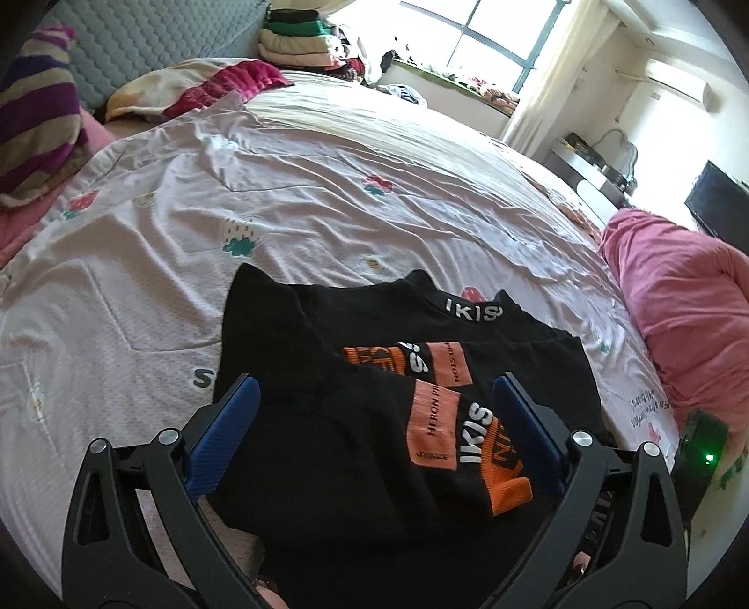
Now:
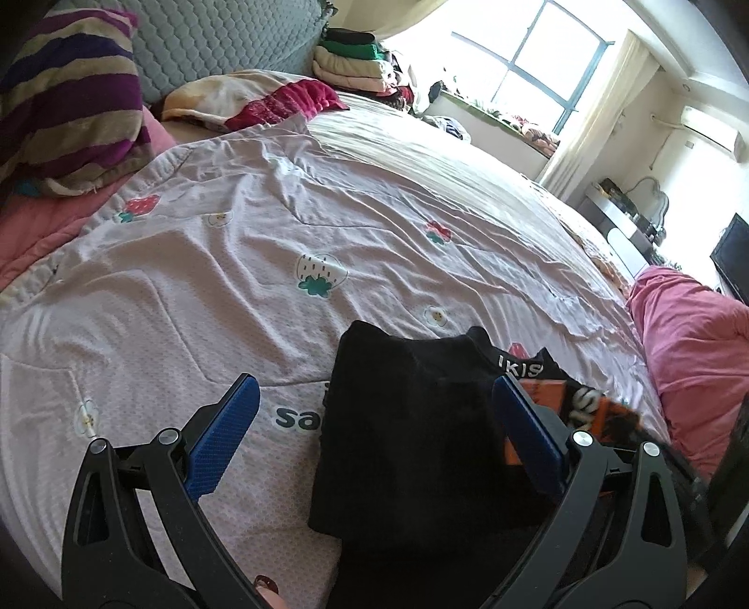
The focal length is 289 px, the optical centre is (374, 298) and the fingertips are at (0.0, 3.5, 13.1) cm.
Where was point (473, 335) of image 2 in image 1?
[413, 279]
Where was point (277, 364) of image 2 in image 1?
[197, 325]
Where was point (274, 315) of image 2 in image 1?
[196, 279]
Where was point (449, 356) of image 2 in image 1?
[383, 302]
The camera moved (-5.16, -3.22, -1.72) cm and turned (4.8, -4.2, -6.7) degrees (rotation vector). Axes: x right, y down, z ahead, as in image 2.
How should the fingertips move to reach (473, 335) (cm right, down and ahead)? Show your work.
Same point in image 1: (413, 279)
Lens distortion: too large to triangulate
Depth by eye ~ 32.3 cm
Right of the camera ~ 11.7 cm
Down from the camera ~ 4.3 cm
Offset = (right, down, depth) - fingertips = (11.7, 4.3, 32.3) - (0.0, 3.5, 13.1) = (11.7, 0.8, 19.2) cm
Between the fingers? no
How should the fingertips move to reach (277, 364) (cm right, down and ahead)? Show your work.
Same point in image 1: (197, 325)
Lens distortion: too large to triangulate
Depth by eye ~ 23.3 cm
Right of the camera ~ -8.2 cm
Down from the camera ~ 5.6 cm
Offset = (right, down, depth) - fingertips = (-8.2, 5.6, 23.3) - (0.0, 3.5, 13.1) = (-8.2, 2.1, 10.2) cm
Between the fingers? no
